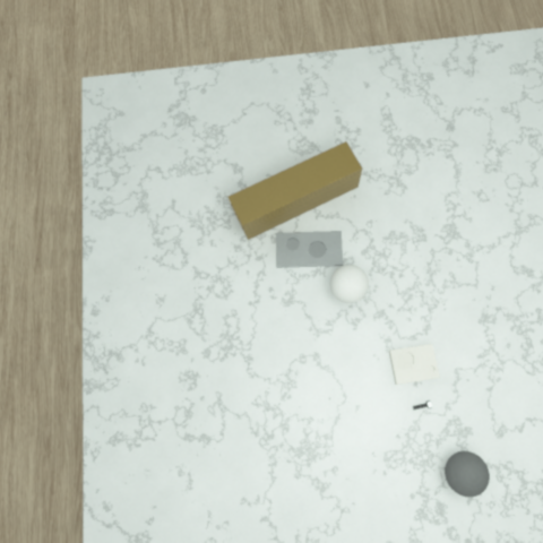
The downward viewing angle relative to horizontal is 74°.
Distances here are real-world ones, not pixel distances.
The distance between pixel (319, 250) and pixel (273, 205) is 0.124 meters.
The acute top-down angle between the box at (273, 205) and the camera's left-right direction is 26°.
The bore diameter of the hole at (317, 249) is 0.032 meters.
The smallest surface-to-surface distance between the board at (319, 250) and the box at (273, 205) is 0.013 meters.
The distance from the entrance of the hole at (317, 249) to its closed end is 0.006 meters.
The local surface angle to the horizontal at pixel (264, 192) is 0°.
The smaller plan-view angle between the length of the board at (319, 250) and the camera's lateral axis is 1°.
